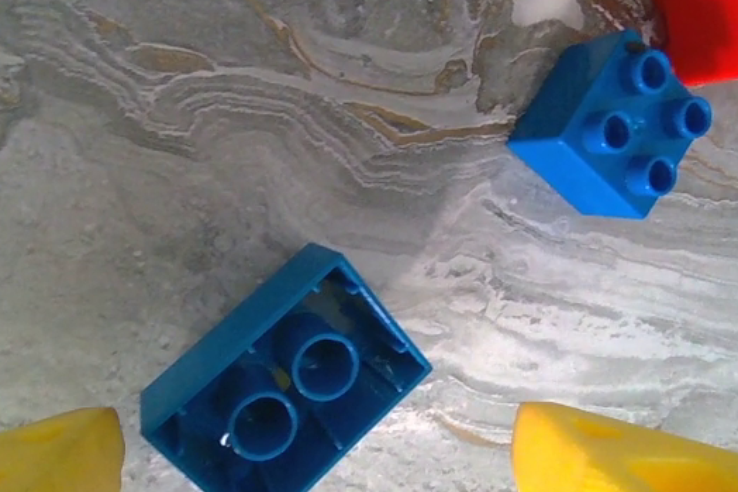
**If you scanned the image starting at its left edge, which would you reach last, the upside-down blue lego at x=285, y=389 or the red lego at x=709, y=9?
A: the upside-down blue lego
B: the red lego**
B

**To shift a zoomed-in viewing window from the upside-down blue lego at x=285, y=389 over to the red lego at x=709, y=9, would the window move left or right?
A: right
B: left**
A

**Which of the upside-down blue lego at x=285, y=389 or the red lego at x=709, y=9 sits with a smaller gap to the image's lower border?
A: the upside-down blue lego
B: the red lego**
A

